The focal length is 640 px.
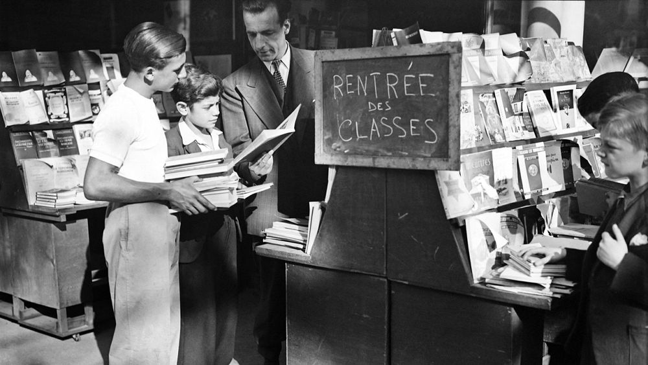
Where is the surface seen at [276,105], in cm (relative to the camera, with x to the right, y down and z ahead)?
(-26, -42, 356)

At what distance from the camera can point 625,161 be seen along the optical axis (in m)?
2.20

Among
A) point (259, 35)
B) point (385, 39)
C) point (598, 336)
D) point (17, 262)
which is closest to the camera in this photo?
point (598, 336)

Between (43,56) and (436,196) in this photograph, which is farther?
(43,56)

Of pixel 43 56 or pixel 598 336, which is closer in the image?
pixel 598 336

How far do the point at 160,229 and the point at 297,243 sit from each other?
624mm

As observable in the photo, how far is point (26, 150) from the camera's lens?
4.54 m

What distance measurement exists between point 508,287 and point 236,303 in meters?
1.63

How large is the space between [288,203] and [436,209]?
4.02 feet

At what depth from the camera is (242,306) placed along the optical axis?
5.03 metres

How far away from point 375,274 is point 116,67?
3.28m

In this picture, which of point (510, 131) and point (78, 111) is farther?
point (78, 111)

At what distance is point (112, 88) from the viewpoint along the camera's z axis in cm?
491

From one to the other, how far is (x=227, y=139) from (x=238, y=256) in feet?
2.45

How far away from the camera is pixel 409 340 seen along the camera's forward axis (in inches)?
104

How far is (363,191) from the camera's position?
8.91 ft

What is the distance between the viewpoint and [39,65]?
4.71 meters

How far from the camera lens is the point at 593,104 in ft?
9.77

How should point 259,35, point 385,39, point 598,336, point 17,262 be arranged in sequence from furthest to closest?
point 17,262
point 259,35
point 385,39
point 598,336

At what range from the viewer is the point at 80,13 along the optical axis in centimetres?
557

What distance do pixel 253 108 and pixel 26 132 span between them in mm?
2021

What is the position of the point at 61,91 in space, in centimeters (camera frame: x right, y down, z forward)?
(-195, -68, 479)

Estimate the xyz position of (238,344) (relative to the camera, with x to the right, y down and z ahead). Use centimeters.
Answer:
(-56, 106, 422)
